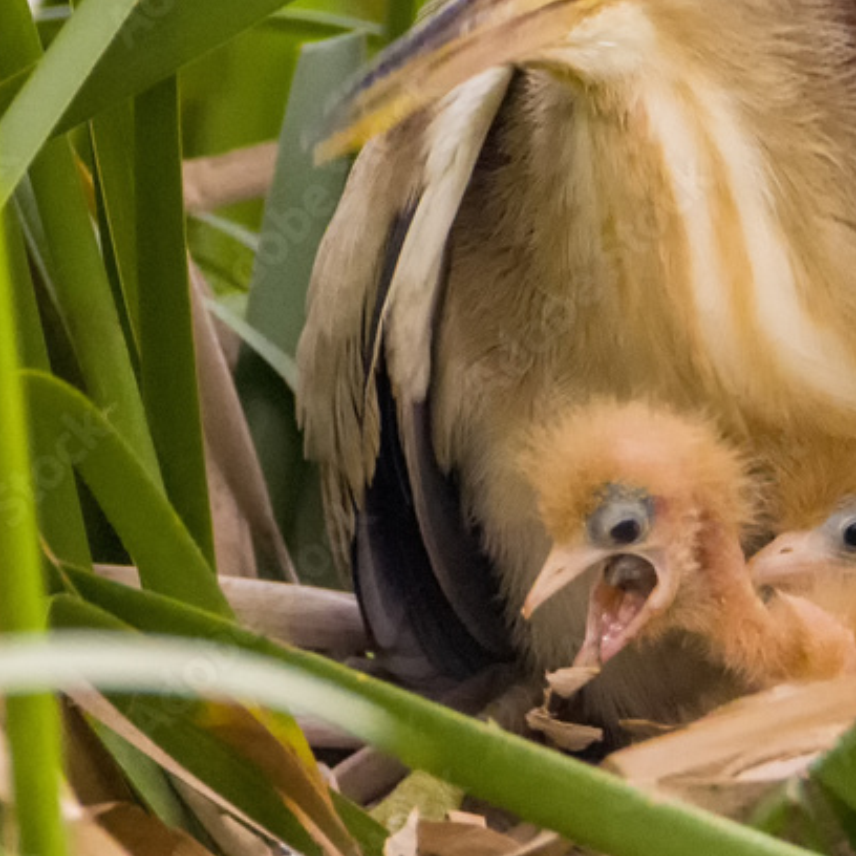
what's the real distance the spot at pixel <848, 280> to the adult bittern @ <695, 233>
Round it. about 3 centimetres
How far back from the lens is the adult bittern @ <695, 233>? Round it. about 52 centimetres
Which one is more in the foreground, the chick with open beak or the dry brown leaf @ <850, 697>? the dry brown leaf
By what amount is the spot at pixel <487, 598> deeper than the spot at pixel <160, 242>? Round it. about 16 centimetres
